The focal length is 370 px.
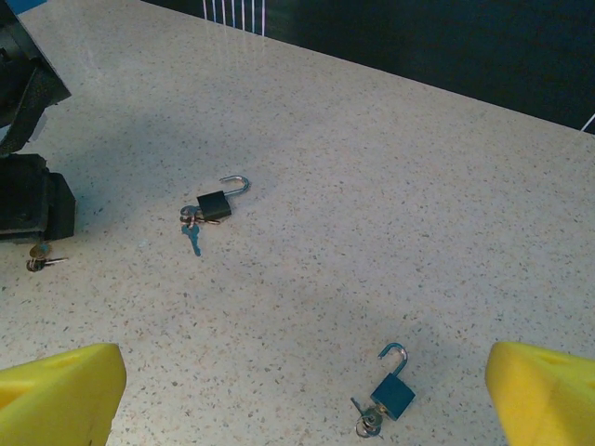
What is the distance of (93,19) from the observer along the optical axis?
59.6 cm

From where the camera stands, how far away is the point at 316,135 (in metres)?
0.460

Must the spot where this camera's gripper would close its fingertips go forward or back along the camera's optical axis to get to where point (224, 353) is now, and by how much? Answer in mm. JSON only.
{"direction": "forward", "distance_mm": 200}

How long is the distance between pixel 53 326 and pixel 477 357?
0.354m

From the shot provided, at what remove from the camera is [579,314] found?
13.23 inches

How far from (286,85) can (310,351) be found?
37.9cm

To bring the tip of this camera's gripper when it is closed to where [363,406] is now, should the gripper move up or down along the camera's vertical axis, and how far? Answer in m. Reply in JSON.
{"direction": "down", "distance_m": 0.103}

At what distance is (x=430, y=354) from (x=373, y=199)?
0.172m

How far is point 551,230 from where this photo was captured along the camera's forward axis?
39.5 cm

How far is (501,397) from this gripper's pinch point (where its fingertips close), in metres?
0.049

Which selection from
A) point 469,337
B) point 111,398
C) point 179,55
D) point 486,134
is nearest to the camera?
point 111,398

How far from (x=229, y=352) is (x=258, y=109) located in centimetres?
32.1

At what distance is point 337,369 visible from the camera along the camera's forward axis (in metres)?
0.292

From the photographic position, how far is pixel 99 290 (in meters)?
0.318

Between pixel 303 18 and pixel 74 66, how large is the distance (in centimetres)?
34.2

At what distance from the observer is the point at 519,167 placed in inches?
17.79

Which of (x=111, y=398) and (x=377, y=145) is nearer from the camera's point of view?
(x=111, y=398)

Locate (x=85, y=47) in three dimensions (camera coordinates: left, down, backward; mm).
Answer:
(323, -270, -544)

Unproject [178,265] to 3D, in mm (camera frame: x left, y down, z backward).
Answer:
(111, 36, -338)

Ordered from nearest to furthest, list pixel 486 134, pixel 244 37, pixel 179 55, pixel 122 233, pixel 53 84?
pixel 53 84 → pixel 122 233 → pixel 486 134 → pixel 179 55 → pixel 244 37

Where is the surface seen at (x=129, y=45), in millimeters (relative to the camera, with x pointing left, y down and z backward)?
(261, -279, -556)

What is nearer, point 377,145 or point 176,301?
point 176,301

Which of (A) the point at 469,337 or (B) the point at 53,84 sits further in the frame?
(A) the point at 469,337

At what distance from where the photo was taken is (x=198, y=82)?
511mm

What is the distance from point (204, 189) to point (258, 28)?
13.89 inches

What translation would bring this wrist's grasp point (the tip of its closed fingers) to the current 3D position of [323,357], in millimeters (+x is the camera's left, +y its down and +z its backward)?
(-19, 72, -204)

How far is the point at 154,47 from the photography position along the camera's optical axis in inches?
21.93
